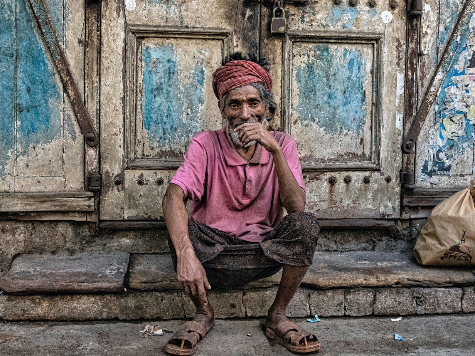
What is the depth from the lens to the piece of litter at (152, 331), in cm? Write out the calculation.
Edges: (140, 331), (162, 329)
Actual span across the line of sight ≈ 12.5 cm
Span in pixels = √((162 − 140)² + (331 − 329)²) = 22 px
Focal length ≈ 470 px
Depth = focal length × actual span ÷ span in pixels = 470 × 12.5 ÷ 22 = 267.0 cm
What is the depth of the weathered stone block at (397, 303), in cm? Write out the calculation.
Edges: (373, 305), (416, 305)
Actual span across the line of sight ≈ 26.9 cm
Span in pixels = 416 − 373 = 43 px
Depth = focal length × actual span ÷ span in pixels = 470 × 26.9 ÷ 43 = 294.0 cm
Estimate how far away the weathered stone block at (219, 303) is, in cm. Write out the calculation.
Edges: (183, 304), (243, 304)
Actual span across the line of sight ≈ 36.4 cm
Span in pixels = 243 − 183 = 60 px
Depth = focal length × actual span ÷ span in pixels = 470 × 36.4 ÷ 60 = 285.1 cm
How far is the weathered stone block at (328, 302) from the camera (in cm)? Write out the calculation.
Edges: (309, 302), (343, 302)
Actual span across the line of sight ≈ 21.4 cm
Span in pixels = 343 − 309 = 34 px
Depth = focal length × actual span ÷ span in pixels = 470 × 21.4 ÷ 34 = 295.8 cm
